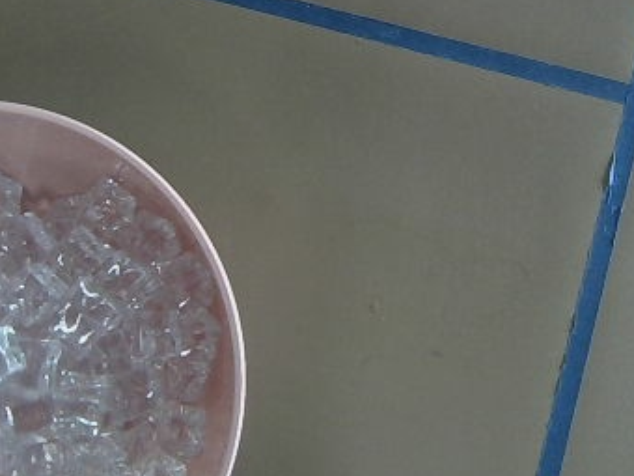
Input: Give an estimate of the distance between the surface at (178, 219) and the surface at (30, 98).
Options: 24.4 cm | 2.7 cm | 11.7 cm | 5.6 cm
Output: 11.7 cm
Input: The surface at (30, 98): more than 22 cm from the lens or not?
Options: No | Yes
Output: Yes
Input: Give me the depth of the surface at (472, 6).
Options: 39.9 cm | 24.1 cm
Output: 39.9 cm
